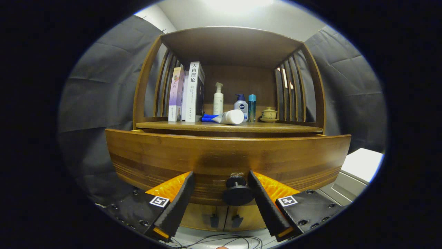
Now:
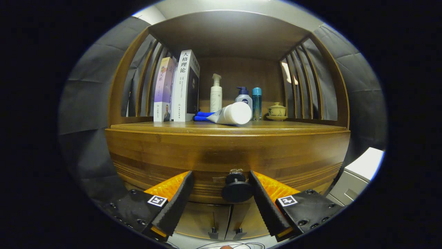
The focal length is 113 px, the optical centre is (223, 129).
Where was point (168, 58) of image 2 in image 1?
[180, 68]
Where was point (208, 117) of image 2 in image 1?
[213, 119]
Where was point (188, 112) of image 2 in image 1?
[196, 114]
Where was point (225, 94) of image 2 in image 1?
[226, 99]
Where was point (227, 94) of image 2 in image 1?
[227, 99]
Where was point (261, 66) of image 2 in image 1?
[258, 74]
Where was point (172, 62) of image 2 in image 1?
[182, 72]
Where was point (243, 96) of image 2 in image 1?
[240, 102]
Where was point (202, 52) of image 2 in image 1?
[207, 61]
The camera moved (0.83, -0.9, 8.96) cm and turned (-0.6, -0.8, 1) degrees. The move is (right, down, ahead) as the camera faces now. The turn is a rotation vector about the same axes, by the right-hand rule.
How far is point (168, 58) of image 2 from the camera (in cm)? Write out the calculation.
In image 1: (180, 68)
Lens distortion: too large to triangulate
Estimated depth ≈ 25.1 cm
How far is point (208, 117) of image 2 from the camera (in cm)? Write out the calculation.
In image 1: (213, 119)
Lens distortion: small
Corrected for the turn = (213, 119) rotated by (0.6, 0.8, -1) degrees = (214, 118)
Parallax in x = 214 - 208 = 6 px, too small to triangulate
Estimated depth ≈ 26.7 cm
